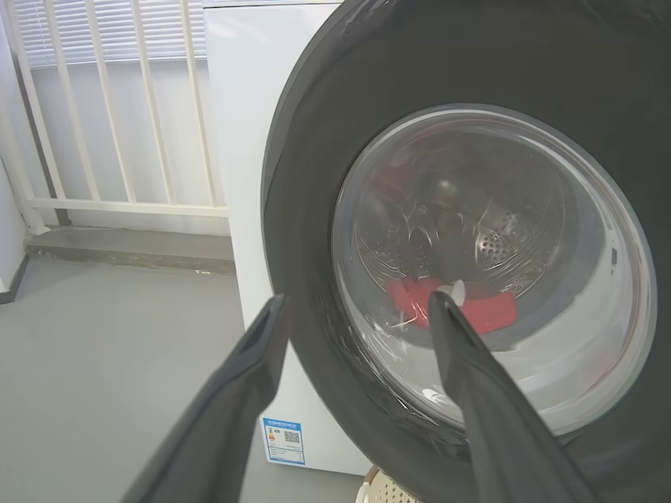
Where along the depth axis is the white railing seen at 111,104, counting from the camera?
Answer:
135.4cm
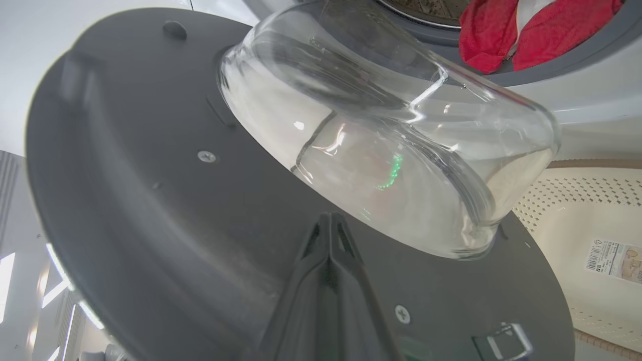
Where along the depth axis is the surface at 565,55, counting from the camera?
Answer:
25.4cm
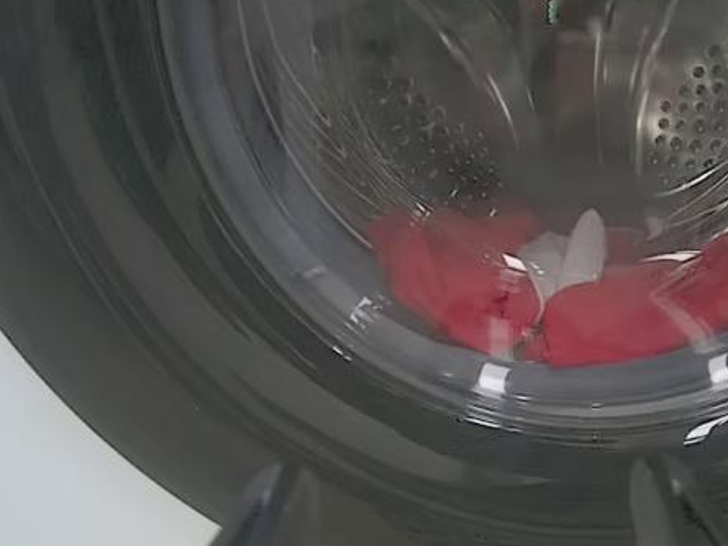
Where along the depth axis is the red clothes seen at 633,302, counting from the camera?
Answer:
37.2cm
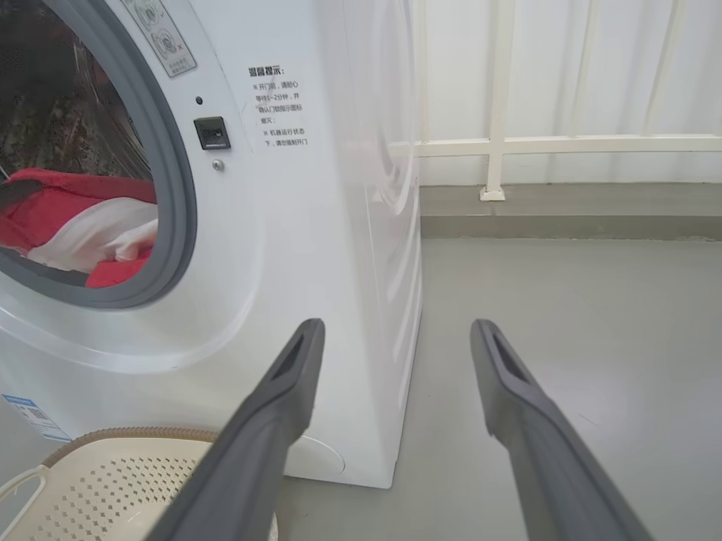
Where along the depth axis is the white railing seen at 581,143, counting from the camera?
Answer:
103.0cm
